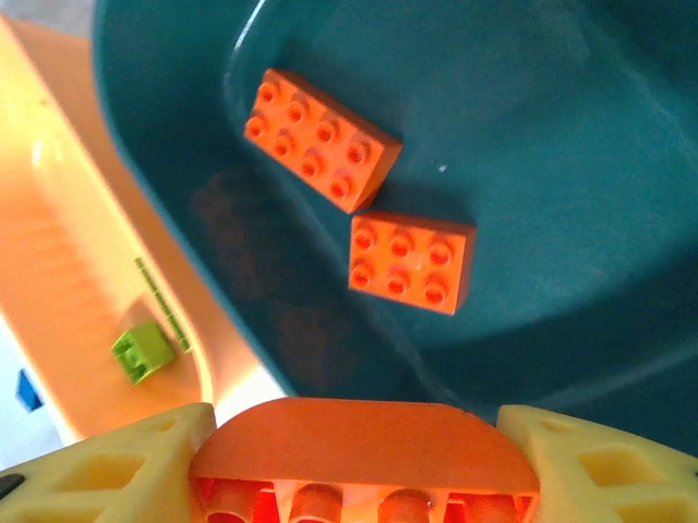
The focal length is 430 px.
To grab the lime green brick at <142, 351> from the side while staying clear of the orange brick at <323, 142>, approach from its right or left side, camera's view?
Left
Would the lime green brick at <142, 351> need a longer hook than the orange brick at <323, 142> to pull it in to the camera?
Yes
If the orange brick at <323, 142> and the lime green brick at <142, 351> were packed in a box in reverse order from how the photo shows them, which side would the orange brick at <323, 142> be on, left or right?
Left
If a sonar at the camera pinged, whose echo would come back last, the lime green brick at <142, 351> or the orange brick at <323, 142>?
The lime green brick
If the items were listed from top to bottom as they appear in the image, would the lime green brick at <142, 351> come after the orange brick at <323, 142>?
Yes
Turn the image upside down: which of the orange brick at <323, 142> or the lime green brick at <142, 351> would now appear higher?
The lime green brick
